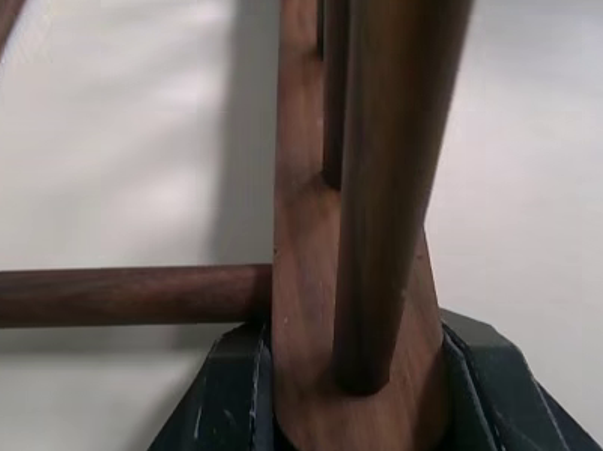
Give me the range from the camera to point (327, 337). It's roughly 3.3 inches from the lens.
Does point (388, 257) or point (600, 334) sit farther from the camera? point (600, 334)
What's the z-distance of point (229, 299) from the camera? 3.7 inches or so.
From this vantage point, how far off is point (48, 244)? I'd estimate 4.8 inches.
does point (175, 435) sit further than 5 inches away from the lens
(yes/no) no
